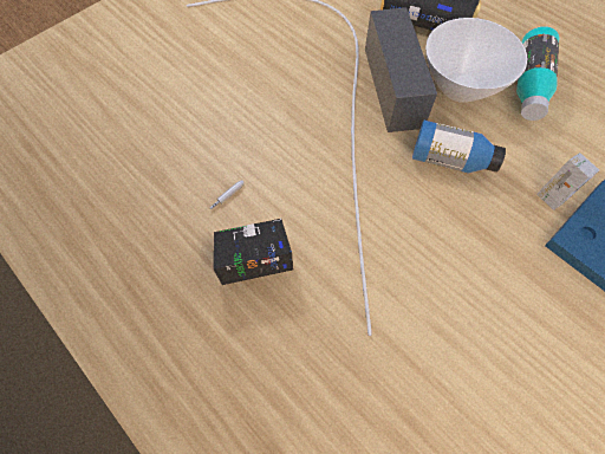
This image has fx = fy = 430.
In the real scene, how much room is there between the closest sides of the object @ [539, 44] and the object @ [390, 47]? 0.120 metres.
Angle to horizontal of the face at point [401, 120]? 90°.
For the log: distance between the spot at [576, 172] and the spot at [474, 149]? 0.104 metres.
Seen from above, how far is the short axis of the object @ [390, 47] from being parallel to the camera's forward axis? 83°.
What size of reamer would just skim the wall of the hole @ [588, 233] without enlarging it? 0.016 metres.
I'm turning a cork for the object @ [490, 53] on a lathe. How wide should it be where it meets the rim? 0.121 metres.
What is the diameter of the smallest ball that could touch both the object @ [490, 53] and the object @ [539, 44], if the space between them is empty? 0.018 metres.
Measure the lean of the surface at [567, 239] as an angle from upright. 90°.
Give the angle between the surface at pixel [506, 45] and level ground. 67°.
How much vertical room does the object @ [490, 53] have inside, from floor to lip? 0.060 metres.
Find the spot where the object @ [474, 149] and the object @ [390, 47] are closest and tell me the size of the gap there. 0.012 metres.
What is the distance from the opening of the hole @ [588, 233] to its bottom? 0.006 metres.
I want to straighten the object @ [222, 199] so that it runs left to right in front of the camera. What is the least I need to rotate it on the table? 46°.
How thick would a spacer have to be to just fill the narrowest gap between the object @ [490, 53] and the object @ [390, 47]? 0.005 metres.
